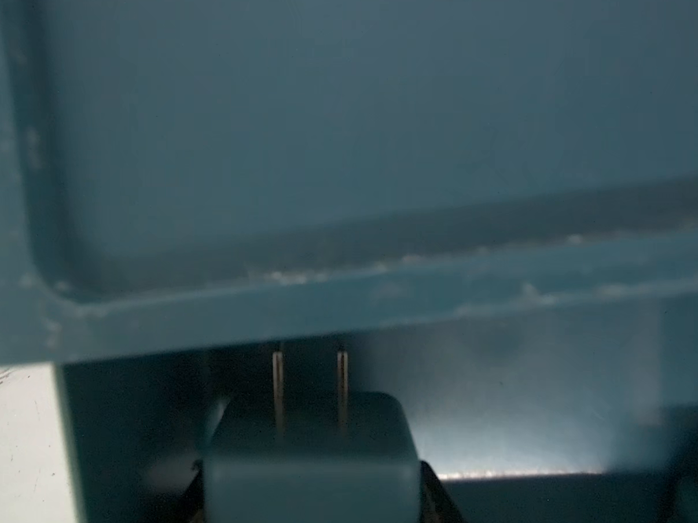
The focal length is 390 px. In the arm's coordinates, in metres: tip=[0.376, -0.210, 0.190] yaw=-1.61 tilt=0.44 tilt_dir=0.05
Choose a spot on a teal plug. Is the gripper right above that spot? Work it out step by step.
Teal plug: at (308, 449)
Going straight down, the gripper lands at: (302, 477)
Error right in the image: about 0.002 m
Error up in the image: about 0.019 m
Image right, in the arm's axes = (cos(yaw), sin(yaw)) = (cos(-1.61), sin(-1.61)) = (-0.039, -0.999)
Image up, in the arm's axes = (-sin(yaw), cos(yaw)) = (0.999, -0.039)
Move = error right * image right + error up * image up = 0.002 * (-0.039, -0.999) + 0.019 * (0.999, -0.039) = (0.019, -0.003) m
New position = tip + move = (0.376, -0.210) + (0.019, -0.003) = (0.395, -0.213) m
Length of the move = sqrt(0.019^2 + (-0.003)^2) = 0.019 m
Lined up (within 0.02 m)? 0.019 < 0.02, so yes
